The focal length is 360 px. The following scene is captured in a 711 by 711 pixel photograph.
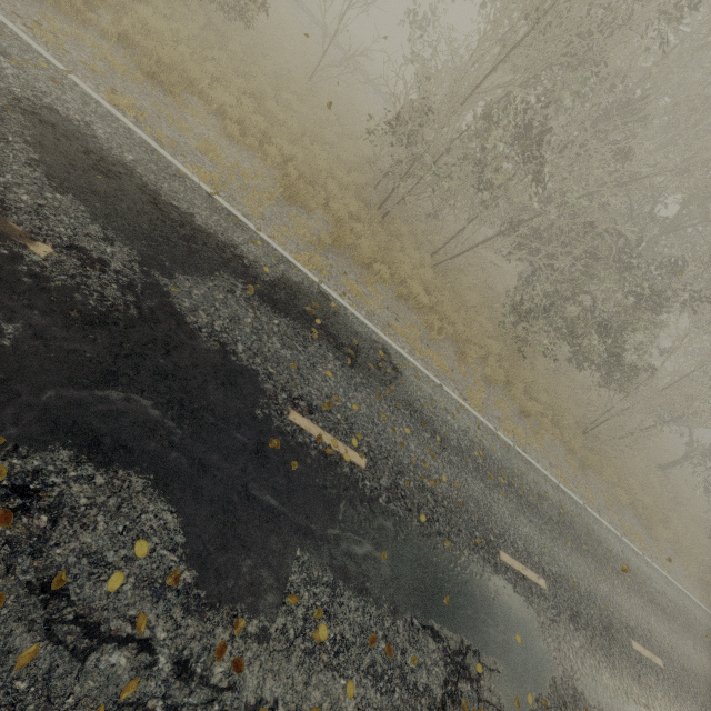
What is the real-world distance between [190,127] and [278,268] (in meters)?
4.15

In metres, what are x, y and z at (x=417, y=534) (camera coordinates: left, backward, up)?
(-0.98, -5.63, -2.84)

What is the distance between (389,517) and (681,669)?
10.6m

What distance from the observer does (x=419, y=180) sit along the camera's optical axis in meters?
11.9

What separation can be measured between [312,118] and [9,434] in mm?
14948

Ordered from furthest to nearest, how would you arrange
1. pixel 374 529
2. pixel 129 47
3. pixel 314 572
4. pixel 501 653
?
pixel 129 47
pixel 501 653
pixel 374 529
pixel 314 572

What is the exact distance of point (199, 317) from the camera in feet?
16.6

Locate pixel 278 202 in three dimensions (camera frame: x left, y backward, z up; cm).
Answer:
(194, -891, 383)

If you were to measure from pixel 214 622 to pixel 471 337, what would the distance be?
1098cm

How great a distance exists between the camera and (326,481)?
16.5 ft

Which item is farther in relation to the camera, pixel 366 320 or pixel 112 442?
pixel 366 320

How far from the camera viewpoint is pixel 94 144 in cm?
557

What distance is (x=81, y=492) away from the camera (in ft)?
10.6

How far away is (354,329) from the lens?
25.5ft

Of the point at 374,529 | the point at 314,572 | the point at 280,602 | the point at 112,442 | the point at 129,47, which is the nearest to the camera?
the point at 112,442

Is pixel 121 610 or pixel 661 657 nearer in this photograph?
pixel 121 610

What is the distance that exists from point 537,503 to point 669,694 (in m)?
4.94

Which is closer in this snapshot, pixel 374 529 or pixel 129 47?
pixel 374 529

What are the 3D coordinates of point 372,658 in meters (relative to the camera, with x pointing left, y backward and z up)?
(-0.20, -4.18, -3.56)

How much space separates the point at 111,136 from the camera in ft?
19.5

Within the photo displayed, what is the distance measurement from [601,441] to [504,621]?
15.2 metres

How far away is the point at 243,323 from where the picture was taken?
5.58m

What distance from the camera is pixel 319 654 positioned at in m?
3.83
